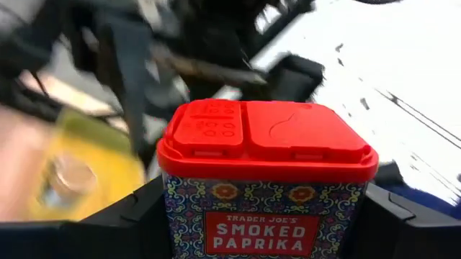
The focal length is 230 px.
Prompt: distance from the box at (x=268, y=164) to the red lid at (x=276, y=141) in cm? Number only.
Response: 0.7

Prompt: depth of the box at (x=268, y=164)
Report lengths in cm. Number only.
Response: 6.4

Prompt: What's the biggest dimension of the red lid at (x=276, y=141) in cm? Number only.
Response: 5.9

